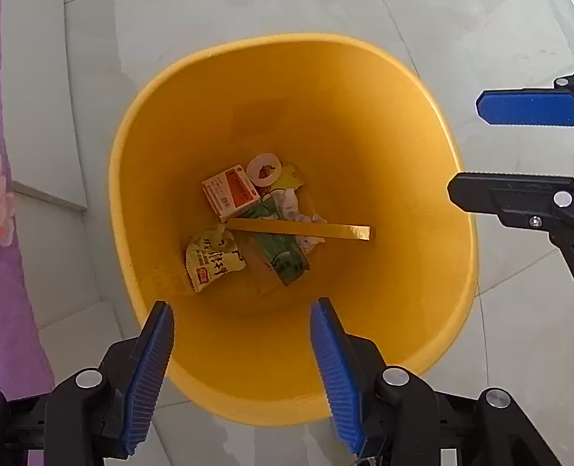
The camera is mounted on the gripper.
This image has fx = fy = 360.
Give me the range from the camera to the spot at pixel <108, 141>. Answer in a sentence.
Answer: The range from the camera to the spot at pixel <108, 141> is 51.7 cm.
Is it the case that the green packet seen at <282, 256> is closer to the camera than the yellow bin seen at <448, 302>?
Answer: no
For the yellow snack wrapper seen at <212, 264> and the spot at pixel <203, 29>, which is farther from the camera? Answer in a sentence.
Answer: When the yellow snack wrapper seen at <212, 264> and the spot at pixel <203, 29> are compared by camera distance, the farther is the spot at pixel <203, 29>.
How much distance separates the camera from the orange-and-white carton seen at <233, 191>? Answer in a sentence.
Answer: The camera is separated from the orange-and-white carton seen at <233, 191> by 37.9 cm.
